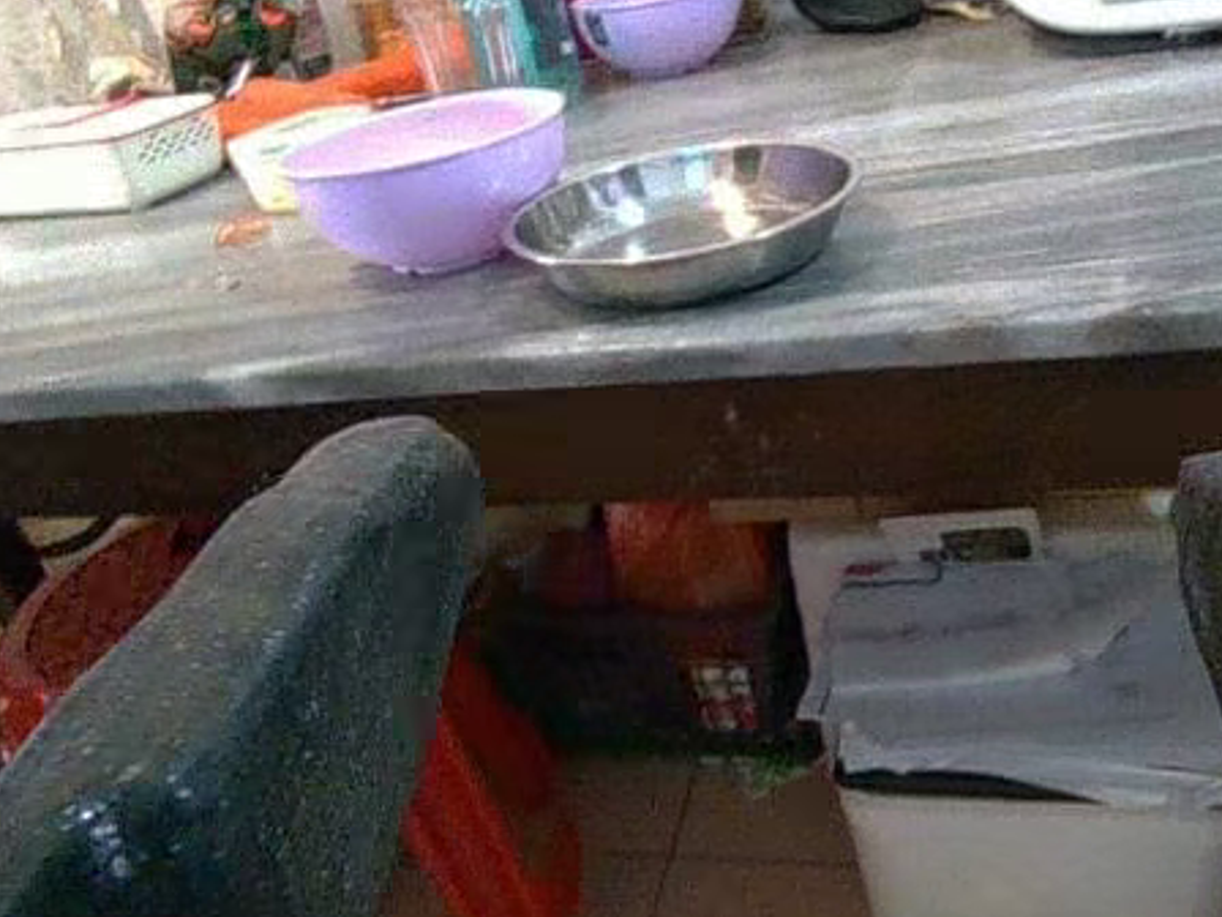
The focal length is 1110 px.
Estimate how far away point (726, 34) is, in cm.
84.7
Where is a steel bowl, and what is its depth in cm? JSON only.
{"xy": [683, 219], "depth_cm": 50.2}
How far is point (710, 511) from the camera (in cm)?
104.6
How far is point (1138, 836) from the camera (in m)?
0.815
